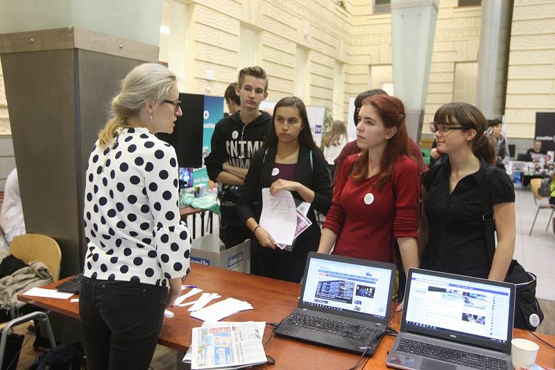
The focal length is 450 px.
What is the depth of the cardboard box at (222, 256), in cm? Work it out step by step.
Endpoints: (191, 245), (250, 257)
Real span ≈ 34.0 cm
Span in pixels = √((250 - 191)² + (257 - 245)²) = 60 px
Distance = focal length · real span / span in pixels = 450 · 34.0 / 60 = 255.0 cm
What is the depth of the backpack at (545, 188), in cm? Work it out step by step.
Endpoints: (544, 178), (544, 197)
Real span ≈ 25.6 cm
Span in pixels = 197 - 178 = 19 px
Distance = focal length · real span / span in pixels = 450 · 25.6 / 19 = 606.3 cm
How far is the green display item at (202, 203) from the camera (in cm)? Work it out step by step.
Endpoints: (181, 195), (219, 204)
Real span ≈ 38.0 cm
Span in pixels = √((219 - 181)² + (204 - 195)²) = 39 px
Distance = focal length · real span / span in pixels = 450 · 38.0 / 39 = 438.5 cm
